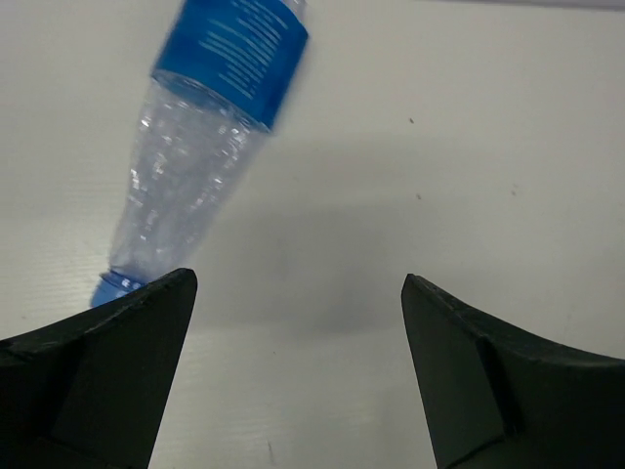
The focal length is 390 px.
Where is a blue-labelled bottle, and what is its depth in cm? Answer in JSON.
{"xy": [230, 54], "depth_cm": 20.4}
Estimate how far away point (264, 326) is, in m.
0.26
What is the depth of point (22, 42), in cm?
22.5
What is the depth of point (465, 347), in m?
0.09
